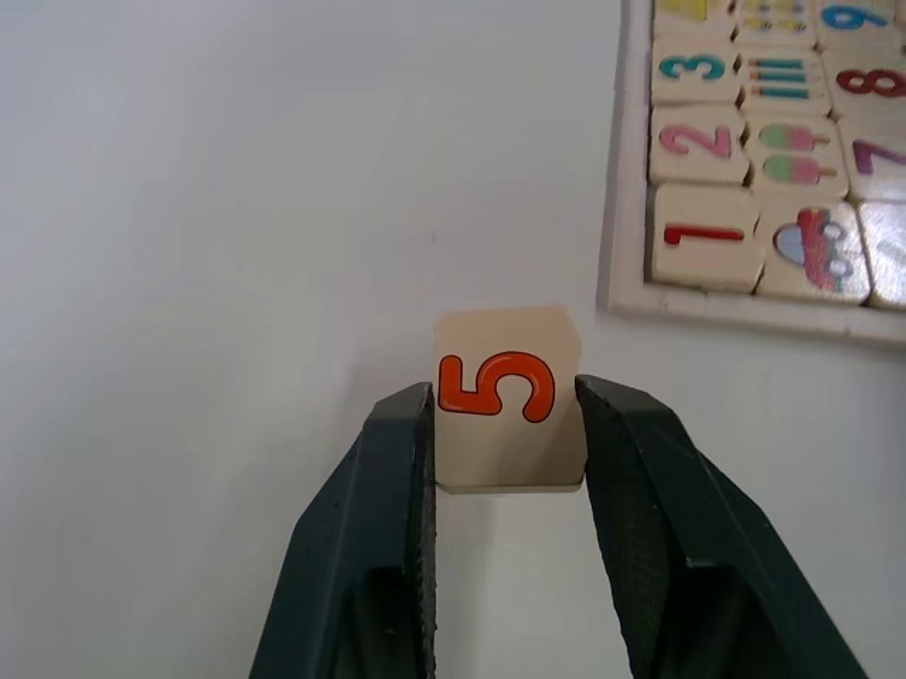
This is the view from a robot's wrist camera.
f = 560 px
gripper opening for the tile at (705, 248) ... 27mm
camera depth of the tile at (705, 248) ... 152mm
